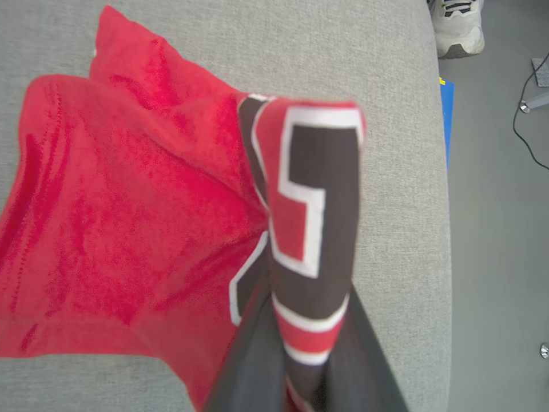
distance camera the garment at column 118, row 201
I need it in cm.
16.9 centimetres
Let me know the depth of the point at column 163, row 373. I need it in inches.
6.8 inches
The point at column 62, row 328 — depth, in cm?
16.0 centimetres
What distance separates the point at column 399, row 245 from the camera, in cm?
21.1 centimetres
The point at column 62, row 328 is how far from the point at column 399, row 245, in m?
0.224 metres
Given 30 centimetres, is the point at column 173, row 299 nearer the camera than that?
Yes
